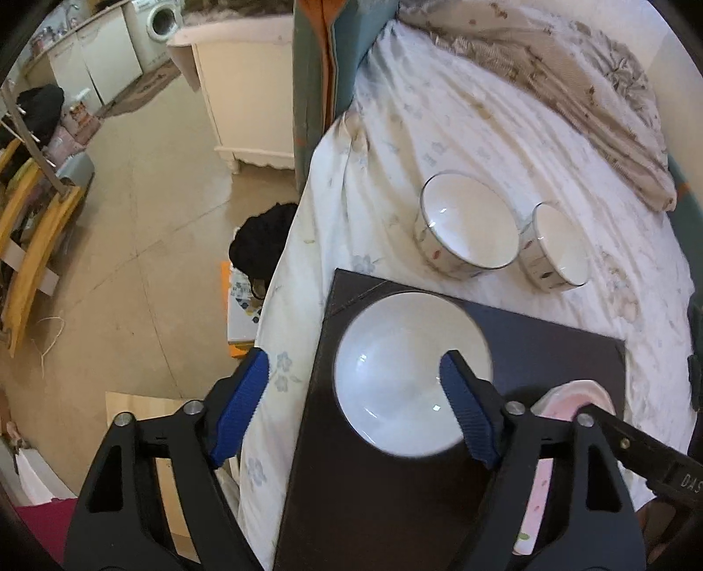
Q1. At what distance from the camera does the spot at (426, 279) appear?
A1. roughly 0.26 metres

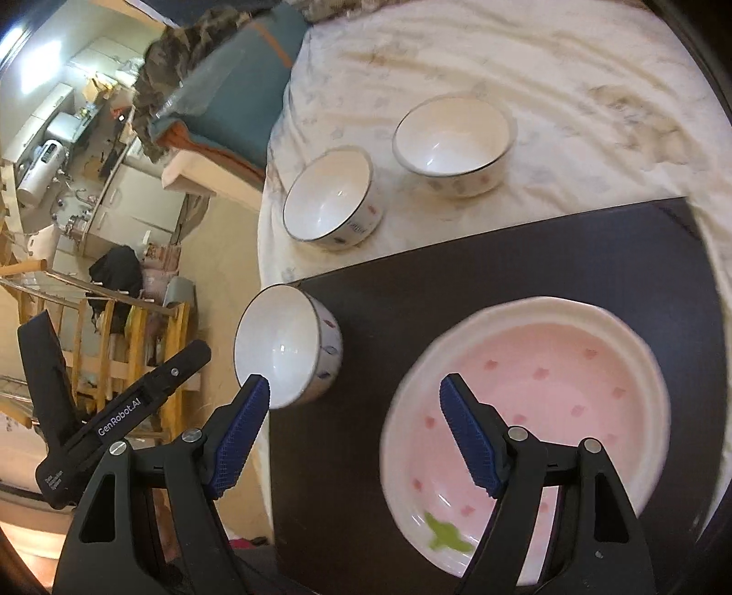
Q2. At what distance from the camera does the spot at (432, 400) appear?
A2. roughly 0.18 metres

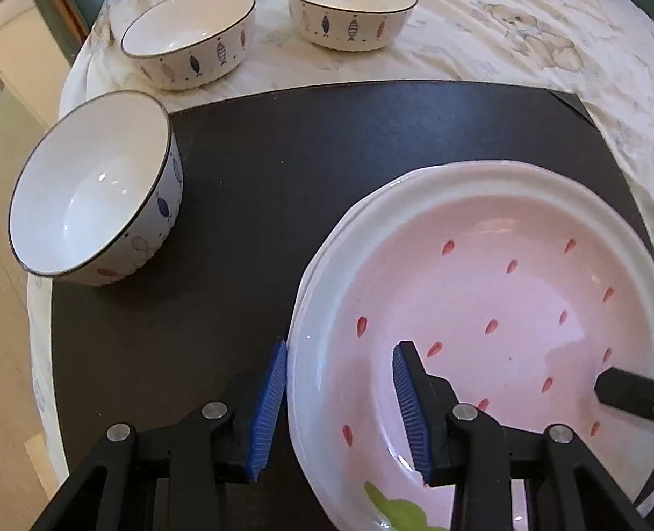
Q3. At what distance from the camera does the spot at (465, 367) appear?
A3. roughly 0.14 metres

